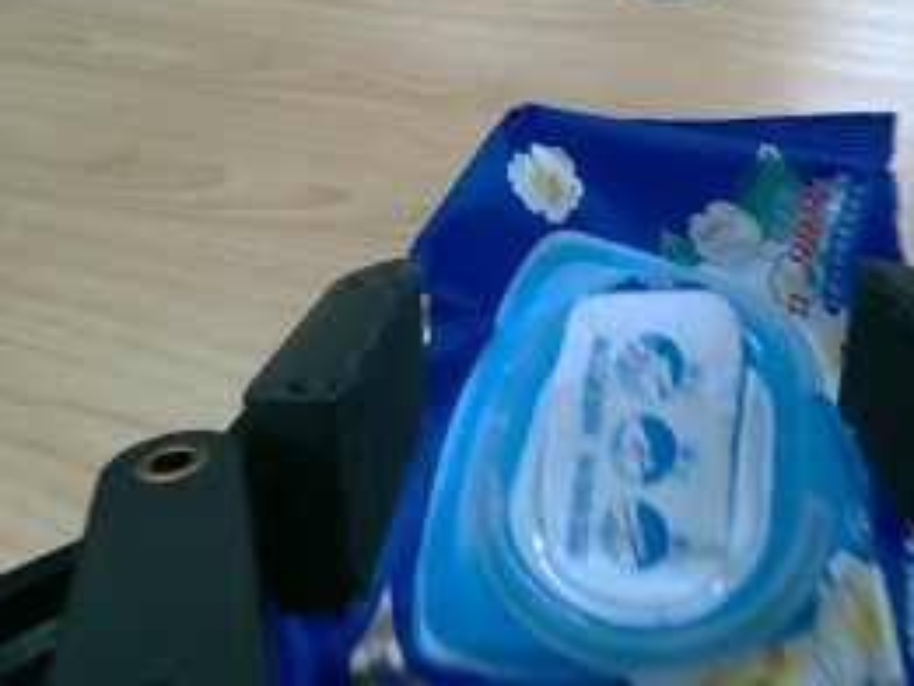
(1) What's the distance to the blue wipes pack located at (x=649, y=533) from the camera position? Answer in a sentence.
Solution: The blue wipes pack located at (x=649, y=533) has a depth from the camera of 15.8 centimeters.
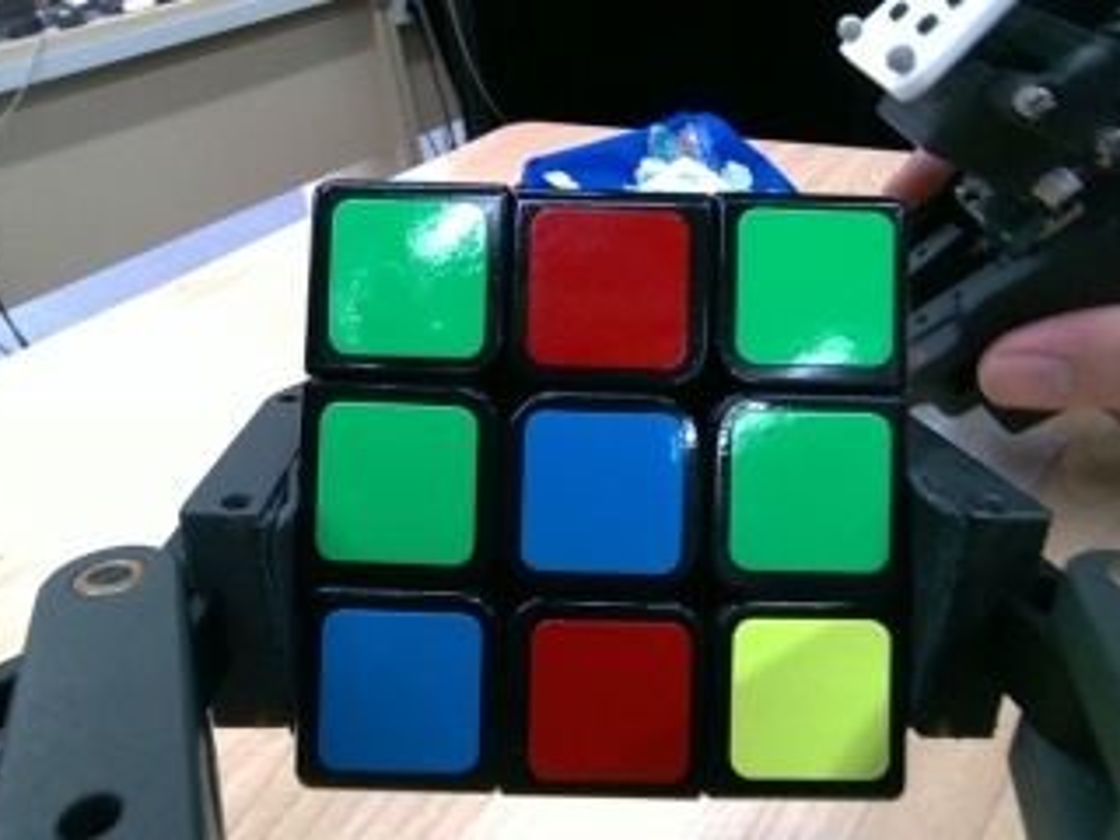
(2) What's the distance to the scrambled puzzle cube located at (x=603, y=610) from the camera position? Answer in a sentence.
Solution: The scrambled puzzle cube located at (x=603, y=610) has a depth from the camera of 7.1 centimeters.
